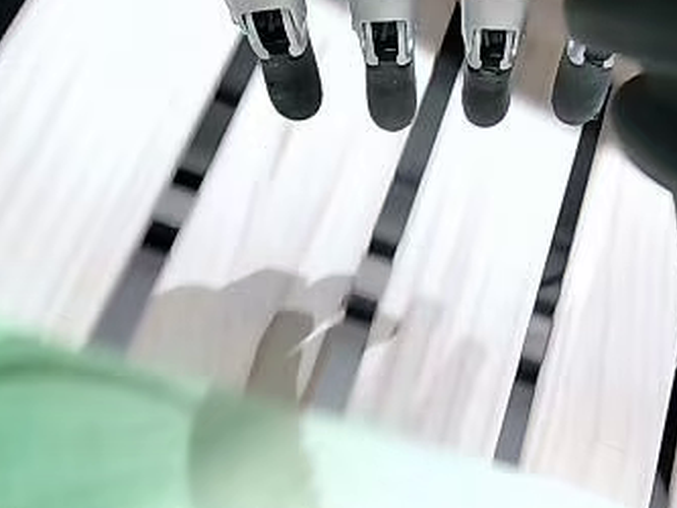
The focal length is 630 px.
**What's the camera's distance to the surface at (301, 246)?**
~9.8 inches

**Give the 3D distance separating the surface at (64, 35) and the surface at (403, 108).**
~5.2 inches

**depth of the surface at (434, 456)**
~9.8 inches

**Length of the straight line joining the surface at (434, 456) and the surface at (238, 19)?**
~6.9 inches

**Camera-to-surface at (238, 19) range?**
~5.9 inches

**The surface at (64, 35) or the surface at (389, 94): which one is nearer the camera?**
the surface at (389, 94)

